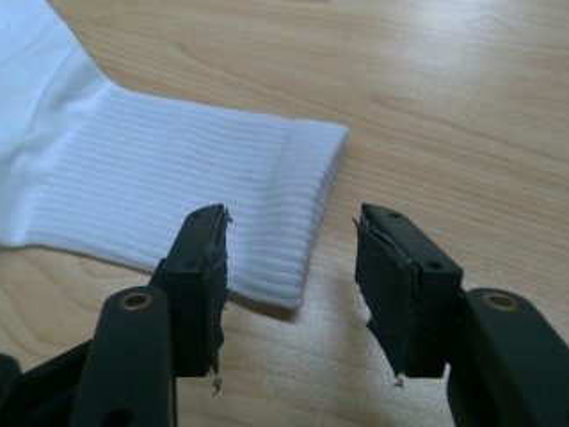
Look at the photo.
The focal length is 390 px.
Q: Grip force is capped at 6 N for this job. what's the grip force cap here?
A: The grip force cap is 6 N.
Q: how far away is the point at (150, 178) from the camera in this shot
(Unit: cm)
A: 14.7
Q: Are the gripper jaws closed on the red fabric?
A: No, the fabric is white, and the jaws are open.
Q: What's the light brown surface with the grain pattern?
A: It's a wood or wood-look surface, probably a tabletop.
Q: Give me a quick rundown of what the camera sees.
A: A white garment with a ribbed end lies on a light wood-grain surface, running in from the left. Two dark gripper fingers with worn, frayed inner pads are open in the foreground, with one in front of part of the fabric.
